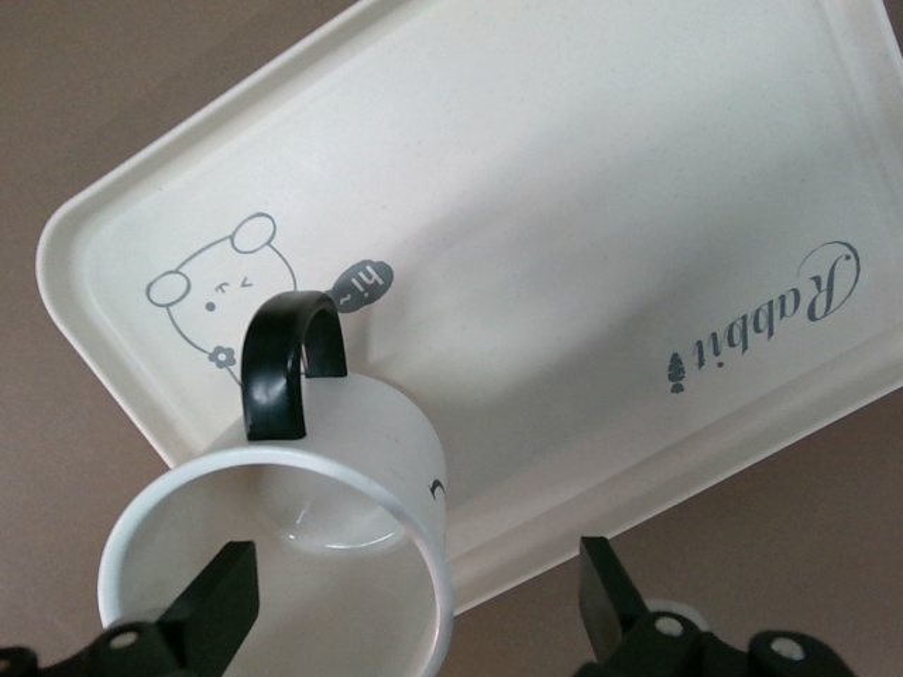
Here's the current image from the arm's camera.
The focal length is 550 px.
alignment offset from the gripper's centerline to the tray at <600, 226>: 6.5cm to the right and 10.3cm up
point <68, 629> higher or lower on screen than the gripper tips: lower
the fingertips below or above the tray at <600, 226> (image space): below
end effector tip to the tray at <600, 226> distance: 13.3cm
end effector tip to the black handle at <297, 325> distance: 7.7cm
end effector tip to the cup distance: 7.8cm
